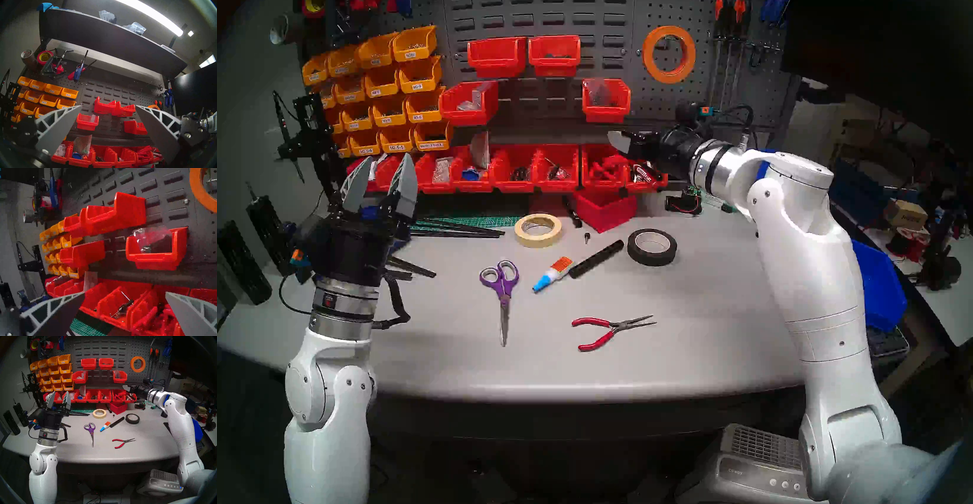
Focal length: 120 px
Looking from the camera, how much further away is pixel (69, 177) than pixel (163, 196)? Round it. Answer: 28 centimeters
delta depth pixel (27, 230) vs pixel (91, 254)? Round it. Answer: 123 centimeters
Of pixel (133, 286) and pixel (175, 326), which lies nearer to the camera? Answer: Pixel (175, 326)
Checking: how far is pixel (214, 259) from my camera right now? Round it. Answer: 26 centimeters
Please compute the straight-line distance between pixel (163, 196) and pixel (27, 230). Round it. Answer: 190 centimeters
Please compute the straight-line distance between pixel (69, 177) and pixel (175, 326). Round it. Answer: 74 centimeters
